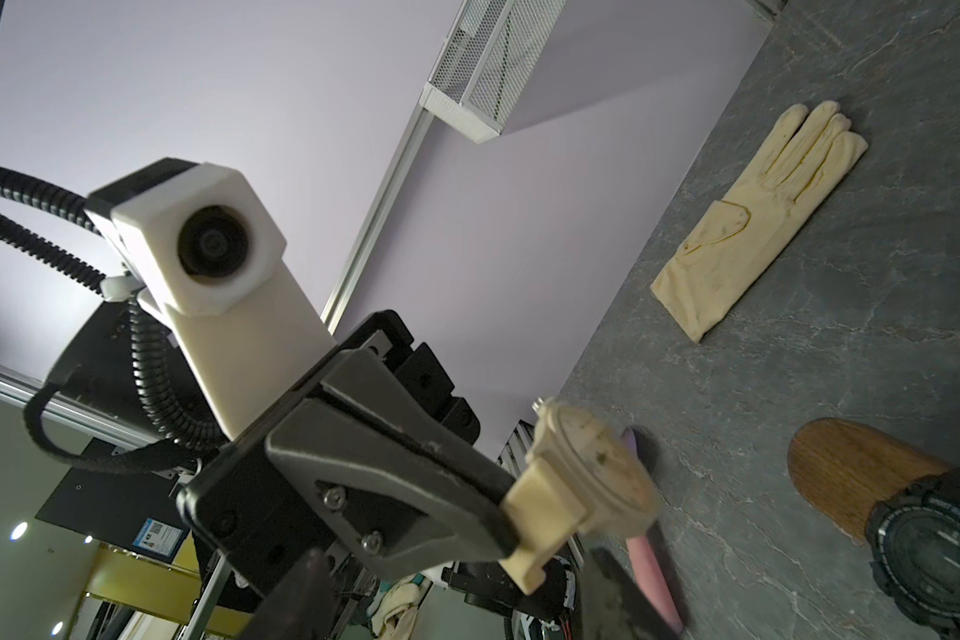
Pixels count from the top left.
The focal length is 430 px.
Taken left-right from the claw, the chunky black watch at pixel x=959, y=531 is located 198 mm to the right.
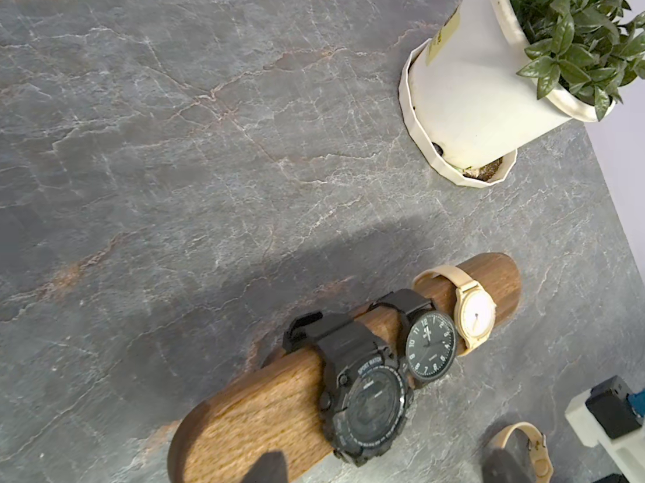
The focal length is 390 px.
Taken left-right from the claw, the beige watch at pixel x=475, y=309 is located 64 mm to the right.
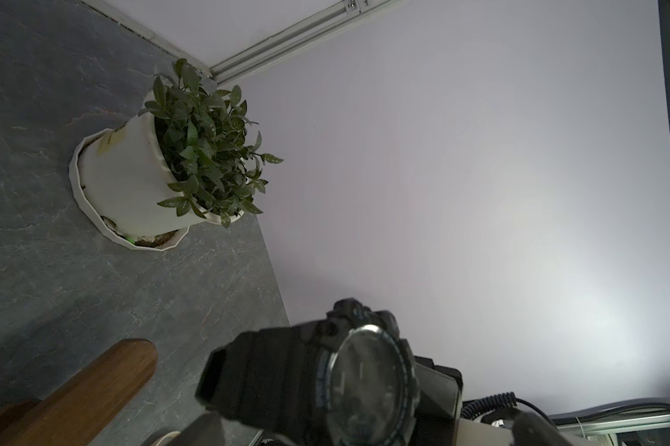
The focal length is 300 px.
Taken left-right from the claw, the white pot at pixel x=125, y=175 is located 272 mm to the left.
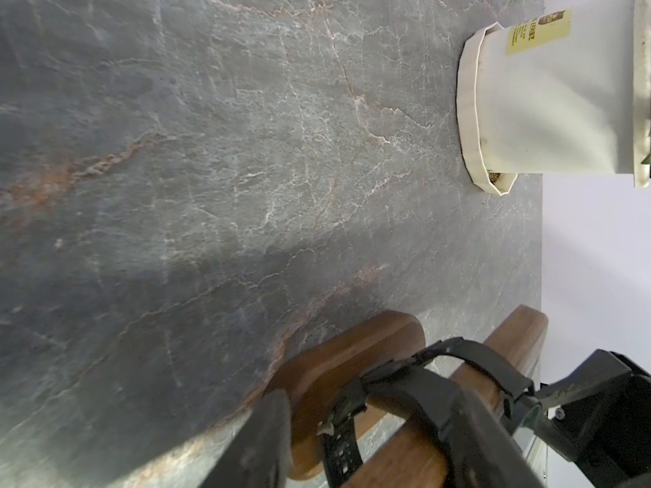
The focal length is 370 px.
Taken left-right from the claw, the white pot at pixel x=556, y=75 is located 153 mm to the right.
